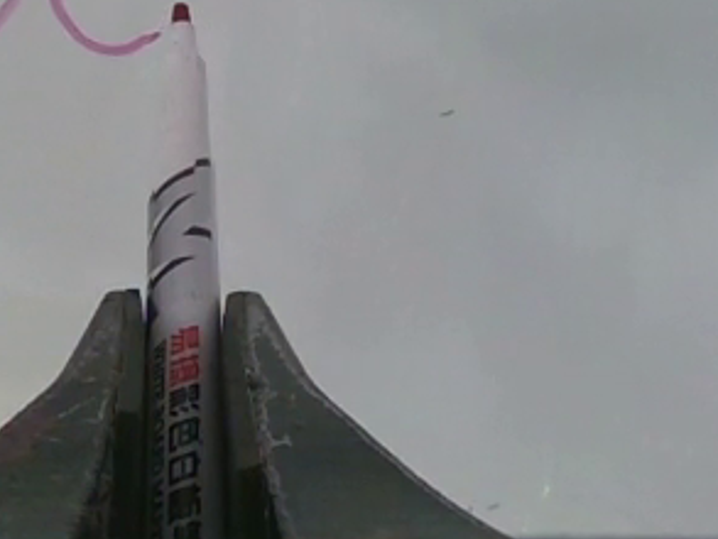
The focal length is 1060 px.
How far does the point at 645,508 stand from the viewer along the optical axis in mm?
319

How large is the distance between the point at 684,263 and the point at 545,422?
0.227 ft

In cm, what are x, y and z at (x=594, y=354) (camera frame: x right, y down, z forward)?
(5.7, 2.0, 27.5)

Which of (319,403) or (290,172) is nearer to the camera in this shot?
(319,403)

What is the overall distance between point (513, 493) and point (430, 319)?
78 mm

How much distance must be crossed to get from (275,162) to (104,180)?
0.146 feet

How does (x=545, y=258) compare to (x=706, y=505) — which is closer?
(x=545, y=258)

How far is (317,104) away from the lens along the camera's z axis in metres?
0.23

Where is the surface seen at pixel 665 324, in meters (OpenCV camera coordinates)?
(0.071, 0.012, 0.263)

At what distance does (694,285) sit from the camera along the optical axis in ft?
0.83

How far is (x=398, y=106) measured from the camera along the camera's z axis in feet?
0.75

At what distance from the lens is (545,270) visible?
0.26 meters

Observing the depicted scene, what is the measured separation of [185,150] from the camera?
0.15 meters

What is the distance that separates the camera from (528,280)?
25.9cm

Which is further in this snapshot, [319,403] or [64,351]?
[64,351]

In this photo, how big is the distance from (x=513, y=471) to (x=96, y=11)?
0.585ft

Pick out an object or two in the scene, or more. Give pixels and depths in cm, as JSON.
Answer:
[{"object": "white marker", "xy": [182, 197], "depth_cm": 14.8}]

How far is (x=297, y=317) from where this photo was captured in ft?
0.92
